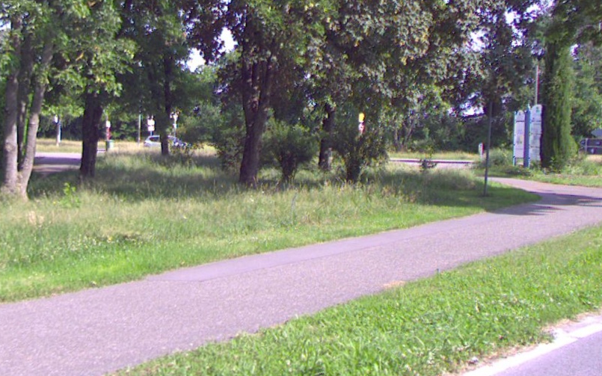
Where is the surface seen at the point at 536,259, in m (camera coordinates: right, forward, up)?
(2.78, 9.68, -0.81)

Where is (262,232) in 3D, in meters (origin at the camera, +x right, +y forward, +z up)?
(-0.61, 11.53, -0.66)

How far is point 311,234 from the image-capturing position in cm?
1157

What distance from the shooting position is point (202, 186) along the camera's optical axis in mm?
18737

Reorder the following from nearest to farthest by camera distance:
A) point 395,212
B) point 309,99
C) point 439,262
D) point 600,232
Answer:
point 439,262
point 600,232
point 395,212
point 309,99

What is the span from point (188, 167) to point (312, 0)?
13.8 metres

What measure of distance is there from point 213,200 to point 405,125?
52.5 m

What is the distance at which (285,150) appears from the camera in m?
22.9

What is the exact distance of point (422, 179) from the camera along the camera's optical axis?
2161cm

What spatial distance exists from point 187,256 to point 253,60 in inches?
382

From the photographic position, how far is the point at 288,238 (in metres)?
10.9

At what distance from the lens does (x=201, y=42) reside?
1932cm

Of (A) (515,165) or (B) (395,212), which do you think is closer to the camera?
(B) (395,212)

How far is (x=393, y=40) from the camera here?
46.0ft

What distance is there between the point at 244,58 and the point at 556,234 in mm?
8606

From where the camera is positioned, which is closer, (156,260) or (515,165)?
(156,260)

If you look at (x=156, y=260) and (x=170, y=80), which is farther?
(x=170, y=80)

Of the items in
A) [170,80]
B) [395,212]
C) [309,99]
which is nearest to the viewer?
[395,212]

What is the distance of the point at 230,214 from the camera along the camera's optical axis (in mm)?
12960

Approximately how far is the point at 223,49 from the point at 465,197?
7.04 metres

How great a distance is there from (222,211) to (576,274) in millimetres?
5779

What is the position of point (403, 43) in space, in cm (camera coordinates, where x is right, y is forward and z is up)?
(184, 1410, 258)

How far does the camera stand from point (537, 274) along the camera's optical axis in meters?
8.72
